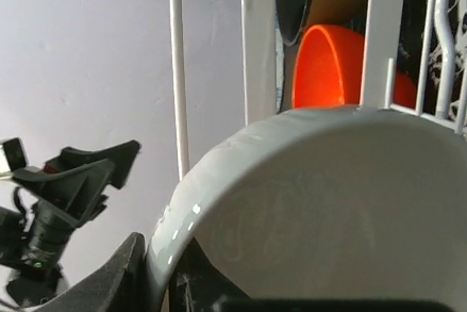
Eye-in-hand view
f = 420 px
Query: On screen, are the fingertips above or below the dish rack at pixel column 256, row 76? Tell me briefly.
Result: In the picture, the fingertips are below the dish rack at pixel column 256, row 76.
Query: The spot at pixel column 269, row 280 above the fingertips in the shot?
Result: Nope.
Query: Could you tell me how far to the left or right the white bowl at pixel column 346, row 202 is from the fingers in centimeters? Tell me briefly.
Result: 6.8 cm to the right.
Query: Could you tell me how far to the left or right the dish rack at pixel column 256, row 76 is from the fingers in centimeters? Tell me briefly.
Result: 4.1 cm to the right.
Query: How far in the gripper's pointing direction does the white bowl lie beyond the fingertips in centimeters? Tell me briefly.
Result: Around 1.1 cm to go.
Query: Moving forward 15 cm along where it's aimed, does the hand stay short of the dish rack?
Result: nope
